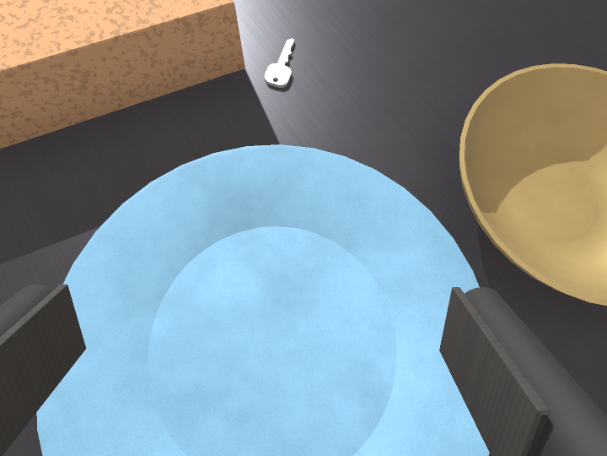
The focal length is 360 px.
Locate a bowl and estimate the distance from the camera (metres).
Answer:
[543, 174], 0.257 metres

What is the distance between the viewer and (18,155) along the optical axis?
254 millimetres

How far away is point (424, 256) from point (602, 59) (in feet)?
0.79

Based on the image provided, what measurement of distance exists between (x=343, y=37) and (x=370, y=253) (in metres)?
0.18

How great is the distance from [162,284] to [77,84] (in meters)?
0.14

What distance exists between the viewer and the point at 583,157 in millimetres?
262

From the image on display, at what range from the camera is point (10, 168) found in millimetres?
251

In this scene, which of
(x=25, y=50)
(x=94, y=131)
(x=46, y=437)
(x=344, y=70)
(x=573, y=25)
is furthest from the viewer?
(x=573, y=25)

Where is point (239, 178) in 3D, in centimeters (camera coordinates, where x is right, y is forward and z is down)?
(-4.3, 23.9, -3.3)

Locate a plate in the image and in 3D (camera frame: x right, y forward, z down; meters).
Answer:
(264, 317), at (-0.024, 0.220, 0.055)

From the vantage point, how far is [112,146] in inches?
10.17

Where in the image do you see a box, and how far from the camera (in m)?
(105, 57), 0.225 m

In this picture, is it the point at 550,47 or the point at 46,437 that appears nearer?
the point at 46,437

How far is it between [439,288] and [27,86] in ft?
0.92

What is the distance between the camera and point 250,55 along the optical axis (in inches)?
11.33

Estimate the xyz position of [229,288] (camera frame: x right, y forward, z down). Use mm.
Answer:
(-46, 225, 38)

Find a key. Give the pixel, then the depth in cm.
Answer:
[280,68], 28.1 cm

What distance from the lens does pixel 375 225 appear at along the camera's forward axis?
23.4 cm

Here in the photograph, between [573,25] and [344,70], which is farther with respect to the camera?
[573,25]

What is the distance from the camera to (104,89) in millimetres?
246

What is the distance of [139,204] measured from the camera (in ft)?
0.75
